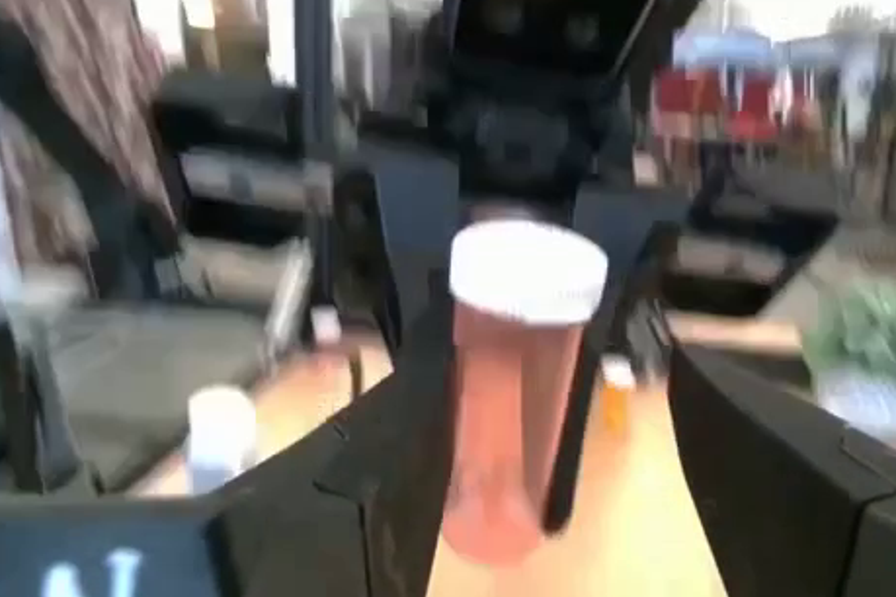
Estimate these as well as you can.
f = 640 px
Suppose someone stood far beyond both objects, looking straight back toward the camera. Which would be farther from them, the small white bottle at 221,449 or the white cap at 529,268? the white cap
If you listed the objects in the order a Hebrew reader scans a line, which comes last, the small white bottle at 221,449 or the white cap at 529,268? the small white bottle
Is 'go left' good advice for getting the gripper to the small white bottle at 221,449, judging by the camera view? yes
If an editor dragged the two together until they overlapped, respecting occlusion by depth, which of the white cap at 529,268 or the small white bottle at 221,449 would stay fully visible? the white cap
